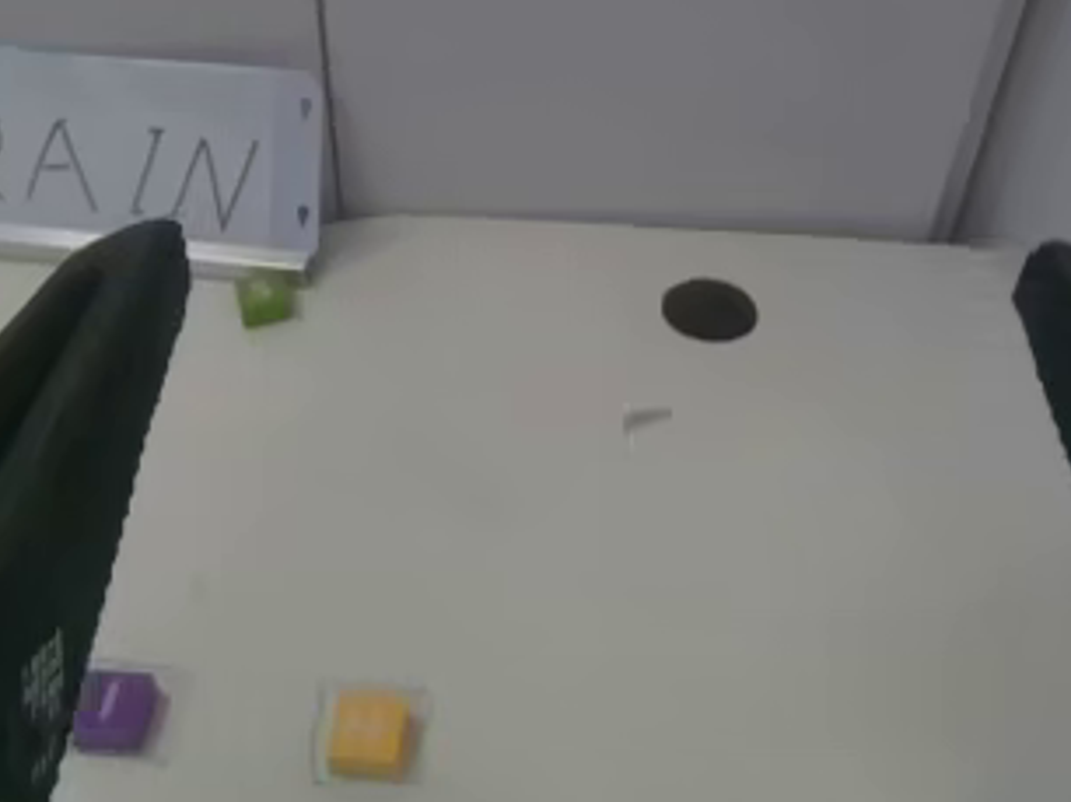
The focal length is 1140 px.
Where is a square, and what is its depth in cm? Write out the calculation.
Pixel: (369, 726)
Opposite edges: (371, 691), (371, 779)
Span in pixels = 779 − 691 = 88 px
Actual span ≈ 3.5 cm
Depth = focal length × actual span ÷ span in pixels = 1140 × 3.5 ÷ 88 = 45.3 cm
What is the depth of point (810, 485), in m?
0.60
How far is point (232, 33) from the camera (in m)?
0.69
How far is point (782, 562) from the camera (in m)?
0.56
